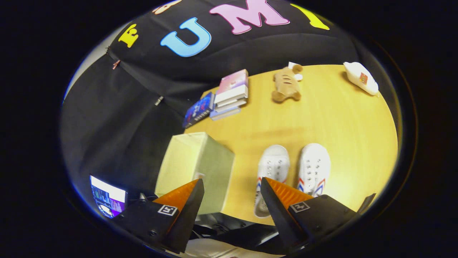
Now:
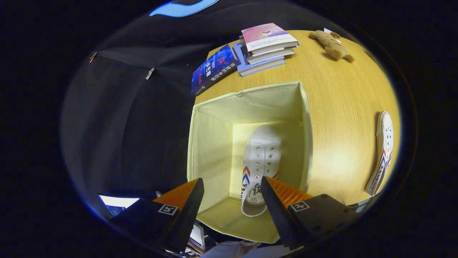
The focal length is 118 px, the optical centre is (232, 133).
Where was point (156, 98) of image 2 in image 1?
[159, 122]
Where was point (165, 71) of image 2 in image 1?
[171, 102]
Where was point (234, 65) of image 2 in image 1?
[208, 111]
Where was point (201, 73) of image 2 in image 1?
[191, 113]
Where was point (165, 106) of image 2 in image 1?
[164, 130]
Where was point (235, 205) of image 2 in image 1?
hidden
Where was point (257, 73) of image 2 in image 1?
[221, 119]
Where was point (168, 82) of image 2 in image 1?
[171, 112]
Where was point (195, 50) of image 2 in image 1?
[195, 88]
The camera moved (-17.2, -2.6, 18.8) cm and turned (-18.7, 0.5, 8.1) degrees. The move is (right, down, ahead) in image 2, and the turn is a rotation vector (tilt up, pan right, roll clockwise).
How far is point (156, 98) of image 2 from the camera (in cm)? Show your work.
Same point in image 1: (159, 122)
Lens distortion: too large to triangulate
Depth by eye ≈ 70.5 cm
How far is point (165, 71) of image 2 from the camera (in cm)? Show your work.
Same point in image 1: (171, 102)
Lens distortion: too large to triangulate
Depth by eye ≈ 70.9 cm
